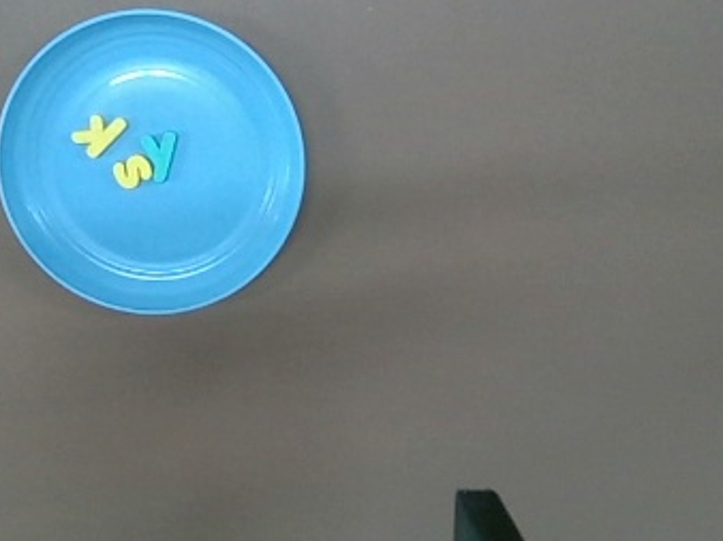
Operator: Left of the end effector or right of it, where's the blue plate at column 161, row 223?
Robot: Left
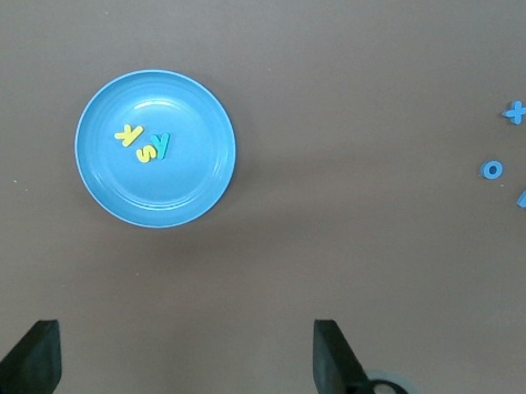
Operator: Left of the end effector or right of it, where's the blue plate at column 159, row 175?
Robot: Left
